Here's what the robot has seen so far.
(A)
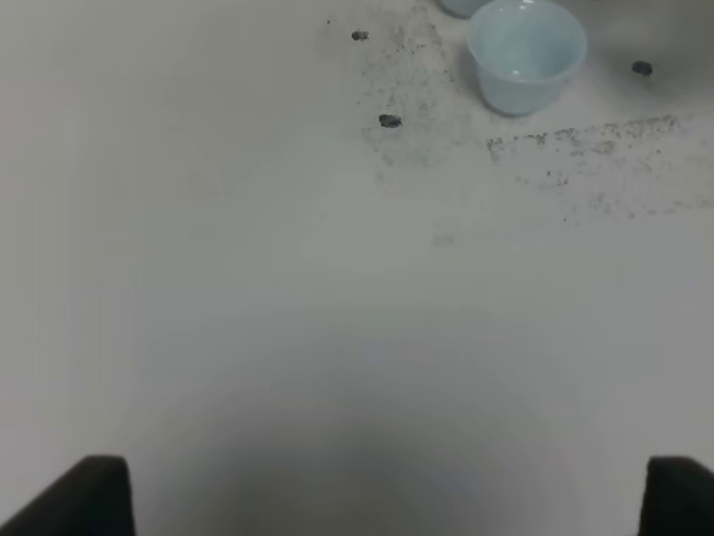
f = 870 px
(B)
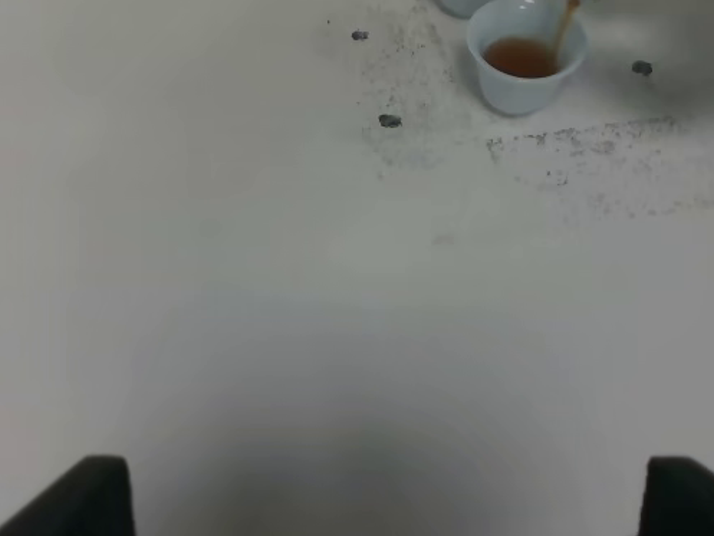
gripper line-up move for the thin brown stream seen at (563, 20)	9.2 cm right / 2.2 cm up.
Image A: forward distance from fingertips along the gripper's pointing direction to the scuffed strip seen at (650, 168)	29.1 cm.
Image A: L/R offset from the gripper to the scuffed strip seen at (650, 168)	12.9 cm right.
